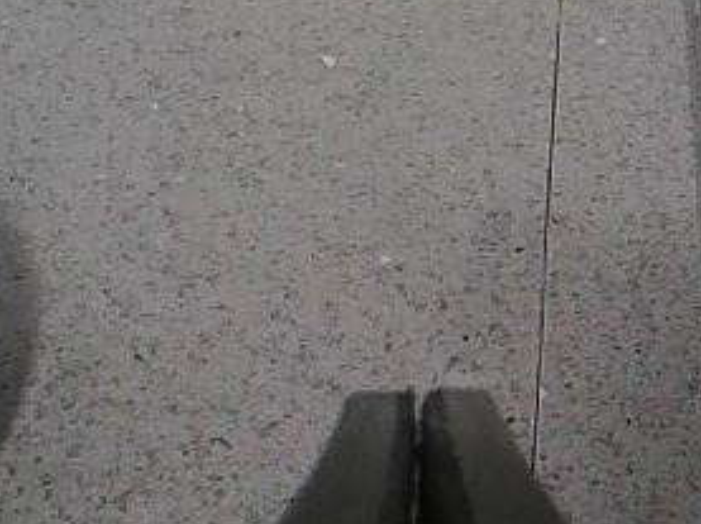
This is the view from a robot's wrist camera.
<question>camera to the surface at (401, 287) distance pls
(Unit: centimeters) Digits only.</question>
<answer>40.9</answer>
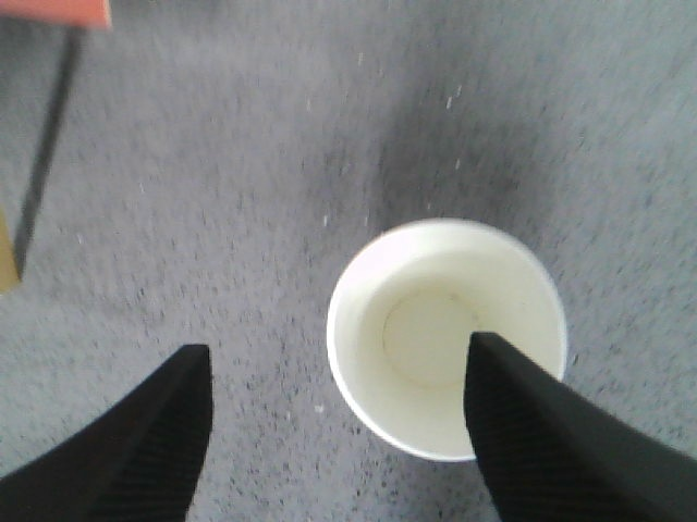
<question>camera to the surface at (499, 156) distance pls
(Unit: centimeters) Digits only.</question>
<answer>34.9</answer>
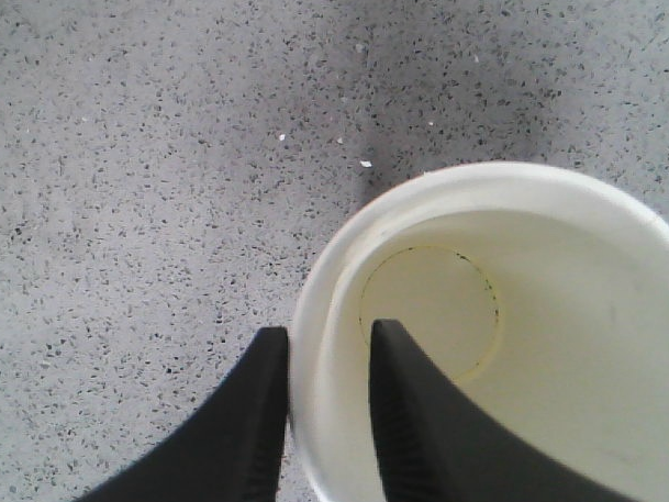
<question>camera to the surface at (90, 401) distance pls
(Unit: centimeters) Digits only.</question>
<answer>24.7</answer>
